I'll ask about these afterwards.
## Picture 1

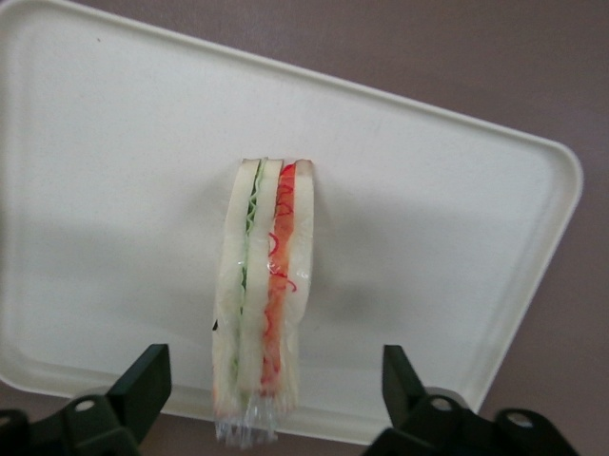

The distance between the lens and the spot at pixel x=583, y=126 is 0.242 m.
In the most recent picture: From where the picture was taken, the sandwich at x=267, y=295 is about 0.189 m away.
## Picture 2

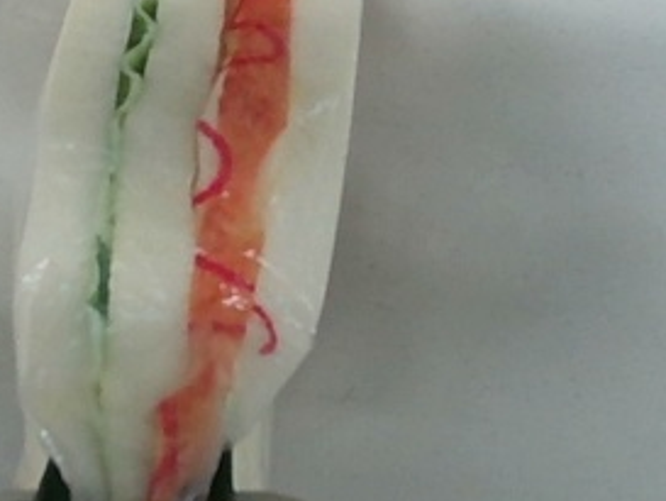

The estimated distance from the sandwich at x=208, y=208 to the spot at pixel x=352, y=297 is 0.090 m.
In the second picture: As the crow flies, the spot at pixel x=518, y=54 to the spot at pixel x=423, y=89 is 0.022 m.
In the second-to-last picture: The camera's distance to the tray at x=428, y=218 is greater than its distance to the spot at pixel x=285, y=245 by 0.057 m.
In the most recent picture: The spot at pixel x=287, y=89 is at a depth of 0.153 m.
